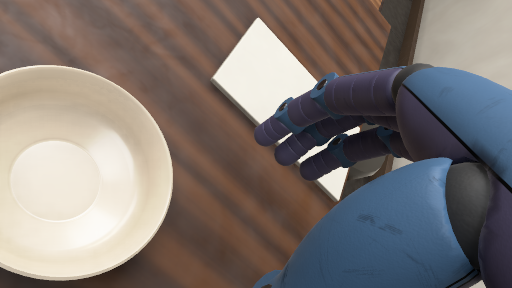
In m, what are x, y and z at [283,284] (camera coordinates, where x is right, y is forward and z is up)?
(0.007, 0.101, -0.035)

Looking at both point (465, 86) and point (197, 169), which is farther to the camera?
point (197, 169)

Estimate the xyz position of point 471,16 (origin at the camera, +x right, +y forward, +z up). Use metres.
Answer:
(1.317, 2.451, 0.779)

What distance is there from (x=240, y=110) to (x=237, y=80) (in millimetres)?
35

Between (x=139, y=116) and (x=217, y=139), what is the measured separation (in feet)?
0.37

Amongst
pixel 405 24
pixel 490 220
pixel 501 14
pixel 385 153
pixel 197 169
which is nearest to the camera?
pixel 490 220

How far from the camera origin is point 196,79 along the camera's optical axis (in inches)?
16.94

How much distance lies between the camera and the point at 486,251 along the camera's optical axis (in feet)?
0.24

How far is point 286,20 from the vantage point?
57.8 centimetres

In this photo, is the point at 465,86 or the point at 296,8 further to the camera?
the point at 296,8

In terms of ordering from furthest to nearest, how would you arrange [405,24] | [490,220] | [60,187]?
[405,24]
[60,187]
[490,220]

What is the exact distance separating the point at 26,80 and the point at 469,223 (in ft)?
0.95

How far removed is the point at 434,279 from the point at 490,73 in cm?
218.5

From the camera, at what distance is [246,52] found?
0.48 meters

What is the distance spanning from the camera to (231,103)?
0.45 metres

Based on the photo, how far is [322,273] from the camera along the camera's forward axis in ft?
0.30

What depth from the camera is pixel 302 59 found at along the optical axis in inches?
22.47

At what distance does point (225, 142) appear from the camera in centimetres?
42.7

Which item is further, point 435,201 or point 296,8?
point 296,8

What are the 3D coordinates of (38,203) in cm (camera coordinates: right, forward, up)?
(-15.5, 28.6, -4.2)

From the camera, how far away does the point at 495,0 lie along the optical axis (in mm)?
2376

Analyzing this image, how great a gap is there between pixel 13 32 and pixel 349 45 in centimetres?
50.3

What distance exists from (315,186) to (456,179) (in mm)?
418
